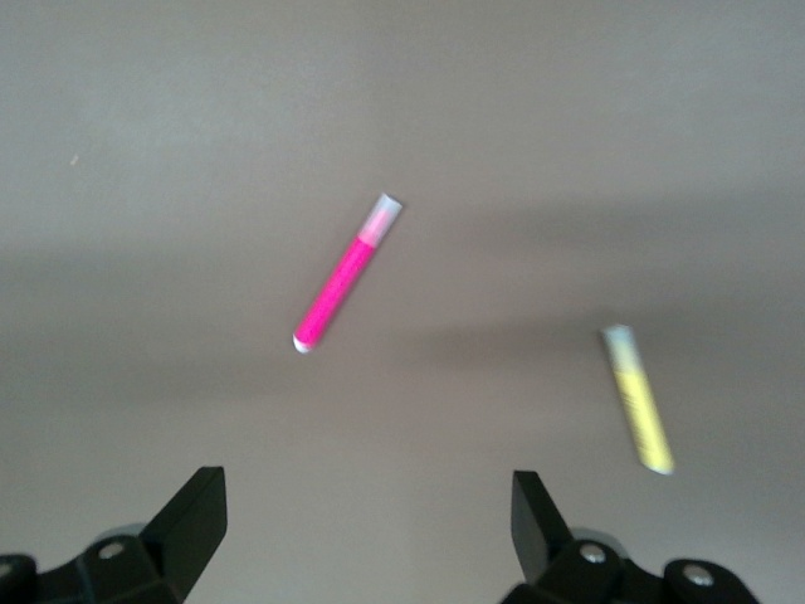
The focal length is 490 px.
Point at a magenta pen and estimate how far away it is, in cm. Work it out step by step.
Location: (386, 208)
Endpoints: (298, 350), (393, 199)
Size in pixels = √((393 − 298)² + (350 − 199)²) = 178 px
Actual size ≈ 13.4 cm
Depth = focal length × actual size / size in pixels = 490 × 13.4 / 178 = 36.9 cm
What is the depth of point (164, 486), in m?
0.419
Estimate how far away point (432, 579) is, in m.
0.442
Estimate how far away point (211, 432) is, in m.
0.404
